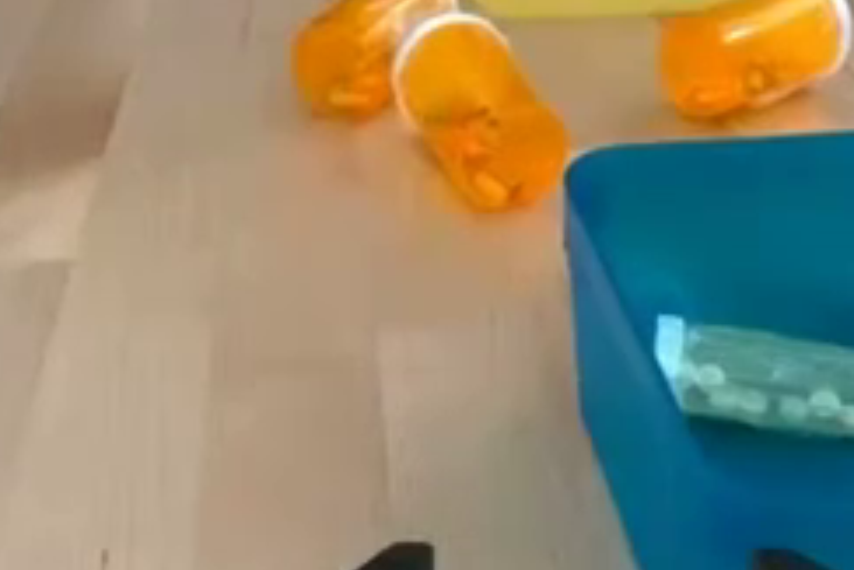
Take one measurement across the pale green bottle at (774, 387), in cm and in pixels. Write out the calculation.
Physical size ≈ 2.3 cm
Opposite edges: (767, 428), (783, 338)
Size in the image = √((783 - 767)² + (428 - 338)²) = 91 px
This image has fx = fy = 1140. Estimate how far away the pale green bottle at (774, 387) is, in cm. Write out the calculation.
Distance from the camera = focal length × physical size / size in the image = 1140 × 2.3 / 91 = 28.8 cm
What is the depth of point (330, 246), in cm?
36.9
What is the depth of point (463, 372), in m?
0.319
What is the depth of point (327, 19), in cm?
43.6
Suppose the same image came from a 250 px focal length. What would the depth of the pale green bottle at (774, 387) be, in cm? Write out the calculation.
Distance from the camera = focal length × physical size / size in the image = 250 × 2.3 / 91 = 6.3 cm
